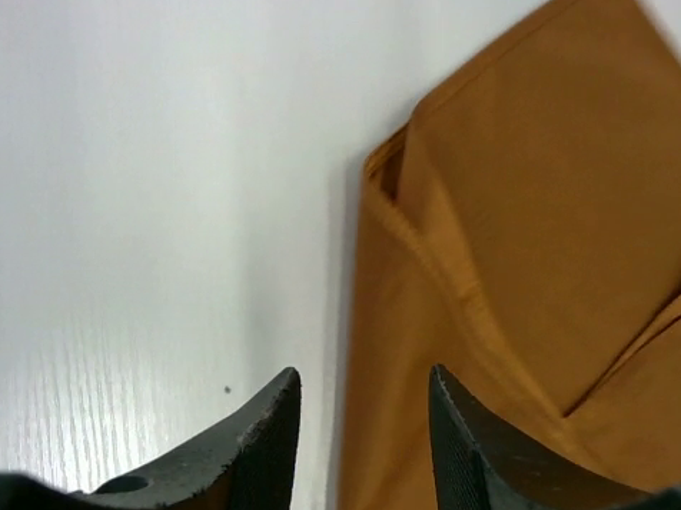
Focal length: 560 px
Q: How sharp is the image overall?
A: The image is somewhat soft and blurry, with little fine detail visible.
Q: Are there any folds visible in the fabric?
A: Yes, the fabric has visible folds.
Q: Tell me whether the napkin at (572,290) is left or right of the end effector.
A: right
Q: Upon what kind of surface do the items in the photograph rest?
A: A plain white surface
